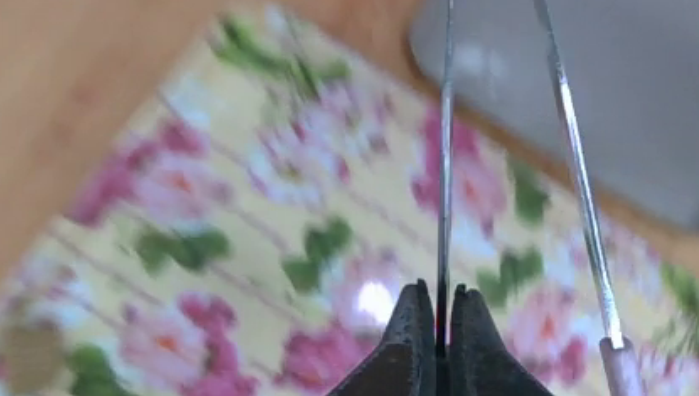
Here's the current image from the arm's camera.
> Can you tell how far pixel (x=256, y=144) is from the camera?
The depth is 12.7 in.
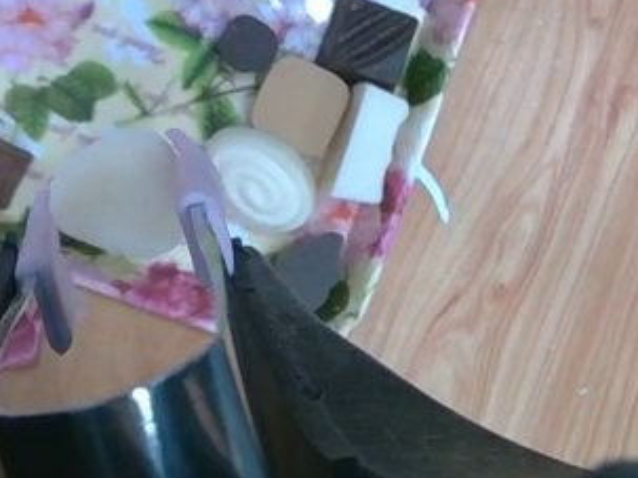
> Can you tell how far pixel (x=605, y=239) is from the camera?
The depth is 12.5 in.
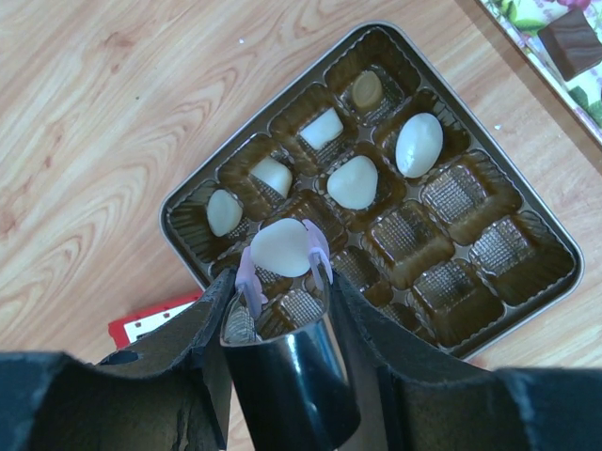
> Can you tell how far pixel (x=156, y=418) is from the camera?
The depth is 1.9 in.
